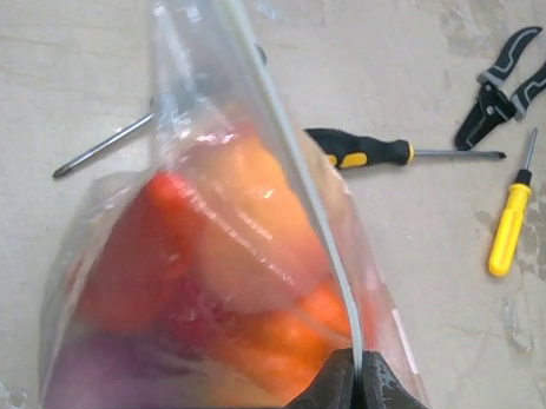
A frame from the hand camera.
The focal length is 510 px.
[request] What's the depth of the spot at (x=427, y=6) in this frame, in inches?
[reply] About 18.0 in
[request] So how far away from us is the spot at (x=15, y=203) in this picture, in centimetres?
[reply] About 33.9 cm
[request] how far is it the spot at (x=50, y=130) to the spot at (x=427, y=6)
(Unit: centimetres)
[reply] About 32.5 cm
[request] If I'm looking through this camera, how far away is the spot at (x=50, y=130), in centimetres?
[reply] About 35.6 cm
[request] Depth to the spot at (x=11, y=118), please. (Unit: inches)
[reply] About 13.9 in
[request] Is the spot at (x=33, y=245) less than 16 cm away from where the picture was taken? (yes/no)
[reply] No
